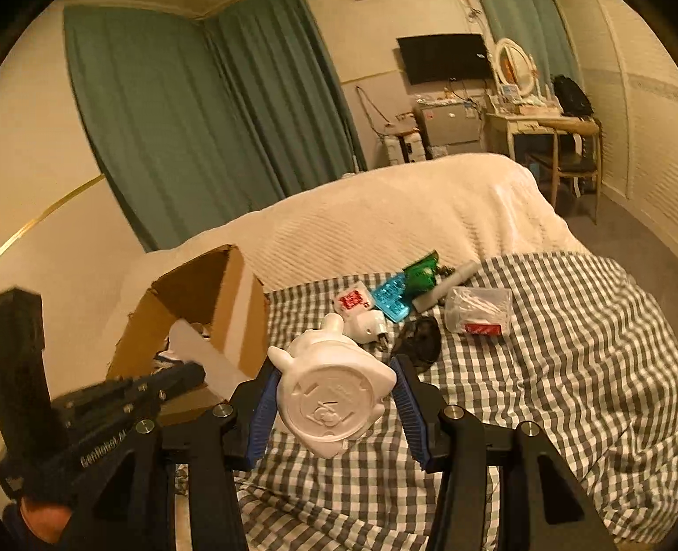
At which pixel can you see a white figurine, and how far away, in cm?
(333, 389), 10.1 cm

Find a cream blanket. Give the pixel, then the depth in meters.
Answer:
(404,213), 0.532 meters

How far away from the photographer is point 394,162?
1.773 metres

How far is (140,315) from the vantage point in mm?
403

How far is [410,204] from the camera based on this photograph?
54.6 centimetres

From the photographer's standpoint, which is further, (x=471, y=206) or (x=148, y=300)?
(x=471, y=206)

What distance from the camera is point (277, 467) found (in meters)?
0.253

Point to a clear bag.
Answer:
[479, 308]

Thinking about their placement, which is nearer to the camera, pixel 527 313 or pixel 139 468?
pixel 139 468

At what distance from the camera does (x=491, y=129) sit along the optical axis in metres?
1.690

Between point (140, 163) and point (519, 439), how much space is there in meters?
1.570

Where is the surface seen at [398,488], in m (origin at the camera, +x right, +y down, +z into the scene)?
(0.057, 0.202, 0.195)

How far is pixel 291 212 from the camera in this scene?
2.225ft

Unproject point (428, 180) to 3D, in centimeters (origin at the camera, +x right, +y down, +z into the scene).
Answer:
(21.0, -22.6, 58.9)

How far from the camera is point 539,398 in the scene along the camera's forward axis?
8.73 inches

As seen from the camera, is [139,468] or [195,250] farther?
[195,250]

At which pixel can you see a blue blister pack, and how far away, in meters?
(389, 297), 0.418 meters

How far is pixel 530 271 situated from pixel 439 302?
156 mm

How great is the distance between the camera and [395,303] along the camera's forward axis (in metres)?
0.408

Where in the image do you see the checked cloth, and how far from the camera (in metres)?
(559, 345), 0.246 metres

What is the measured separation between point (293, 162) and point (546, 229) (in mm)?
2285

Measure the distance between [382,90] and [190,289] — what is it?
2120mm
